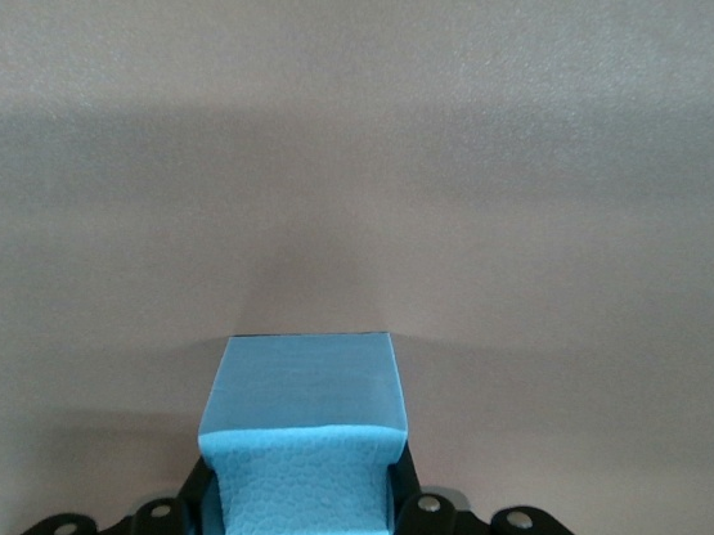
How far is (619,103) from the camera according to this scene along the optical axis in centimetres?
16.8

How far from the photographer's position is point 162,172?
0.168 meters

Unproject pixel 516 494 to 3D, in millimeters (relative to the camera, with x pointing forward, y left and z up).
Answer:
(212, -68, -97)

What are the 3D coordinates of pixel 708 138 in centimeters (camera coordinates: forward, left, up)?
(17.2, -11.9, 4.4)

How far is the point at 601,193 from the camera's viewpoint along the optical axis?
176 mm

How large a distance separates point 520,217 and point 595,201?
0.087 feet

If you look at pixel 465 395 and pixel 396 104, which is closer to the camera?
pixel 396 104

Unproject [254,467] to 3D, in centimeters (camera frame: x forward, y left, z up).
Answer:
(12.7, 2.7, -5.2)

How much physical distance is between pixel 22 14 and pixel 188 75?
54 mm

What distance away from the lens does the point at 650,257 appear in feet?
0.602

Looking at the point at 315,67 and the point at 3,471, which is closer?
the point at 315,67

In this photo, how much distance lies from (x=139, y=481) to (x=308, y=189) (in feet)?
0.468

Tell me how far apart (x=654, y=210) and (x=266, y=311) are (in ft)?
0.470

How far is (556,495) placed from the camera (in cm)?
21.3

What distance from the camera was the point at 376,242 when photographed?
178 mm

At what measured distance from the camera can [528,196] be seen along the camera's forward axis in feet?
0.575

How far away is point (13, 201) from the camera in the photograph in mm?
169

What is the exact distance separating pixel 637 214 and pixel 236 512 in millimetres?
164

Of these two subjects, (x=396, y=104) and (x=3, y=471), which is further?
(x=3, y=471)

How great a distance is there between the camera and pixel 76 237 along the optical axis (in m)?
0.174
